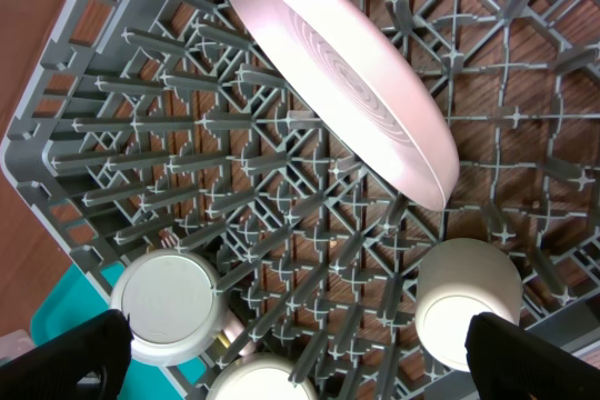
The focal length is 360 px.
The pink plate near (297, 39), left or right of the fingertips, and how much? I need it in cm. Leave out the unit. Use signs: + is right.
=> -0.2
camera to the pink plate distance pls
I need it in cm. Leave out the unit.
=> 26.7
